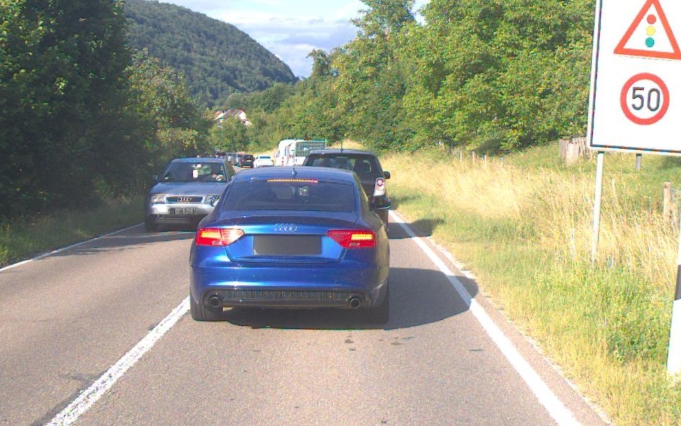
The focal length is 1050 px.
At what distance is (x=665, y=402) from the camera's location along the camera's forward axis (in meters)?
6.50

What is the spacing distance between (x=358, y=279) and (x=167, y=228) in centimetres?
1357

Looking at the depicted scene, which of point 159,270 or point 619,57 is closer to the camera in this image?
point 619,57

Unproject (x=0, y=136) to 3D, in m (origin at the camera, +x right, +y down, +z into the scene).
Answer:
(-5.89, -1.27, 18.31)

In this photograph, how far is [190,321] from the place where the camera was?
963 centimetres

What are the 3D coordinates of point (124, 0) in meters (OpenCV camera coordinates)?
(-4.53, -4.25, 21.91)

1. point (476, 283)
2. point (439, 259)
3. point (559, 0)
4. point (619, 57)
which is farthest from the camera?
point (559, 0)

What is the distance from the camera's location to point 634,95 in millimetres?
11743

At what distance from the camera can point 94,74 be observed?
69.8 feet

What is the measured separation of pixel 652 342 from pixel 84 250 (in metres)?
10.5

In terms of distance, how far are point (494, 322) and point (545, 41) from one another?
129 feet

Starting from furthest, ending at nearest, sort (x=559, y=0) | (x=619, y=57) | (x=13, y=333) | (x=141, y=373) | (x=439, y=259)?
(x=559, y=0)
(x=439, y=259)
(x=619, y=57)
(x=13, y=333)
(x=141, y=373)

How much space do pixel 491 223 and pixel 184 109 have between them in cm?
3205

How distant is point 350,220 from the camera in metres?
8.90

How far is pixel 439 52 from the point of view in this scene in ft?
156

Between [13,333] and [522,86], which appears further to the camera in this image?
[522,86]

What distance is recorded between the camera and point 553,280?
11.6 meters

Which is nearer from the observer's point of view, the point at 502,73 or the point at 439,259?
the point at 439,259

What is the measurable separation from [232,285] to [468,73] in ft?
132

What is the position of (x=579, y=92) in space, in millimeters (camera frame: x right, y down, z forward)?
(9036, -4355, 39148)

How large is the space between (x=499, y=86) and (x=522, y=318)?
38.6 meters

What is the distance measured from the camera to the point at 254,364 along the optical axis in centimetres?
776

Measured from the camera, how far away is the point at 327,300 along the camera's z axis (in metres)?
8.78
